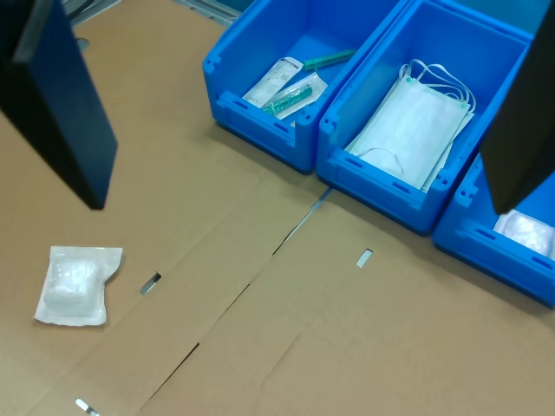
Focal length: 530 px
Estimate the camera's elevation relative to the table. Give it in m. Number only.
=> 0.490
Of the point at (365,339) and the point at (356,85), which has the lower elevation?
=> point at (365,339)
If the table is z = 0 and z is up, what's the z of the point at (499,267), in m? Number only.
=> 0.029
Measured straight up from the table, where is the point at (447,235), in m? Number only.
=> 0.041
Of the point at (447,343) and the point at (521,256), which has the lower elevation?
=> point at (447,343)
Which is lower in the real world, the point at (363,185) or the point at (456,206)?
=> point at (363,185)
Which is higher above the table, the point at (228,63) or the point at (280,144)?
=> point at (228,63)
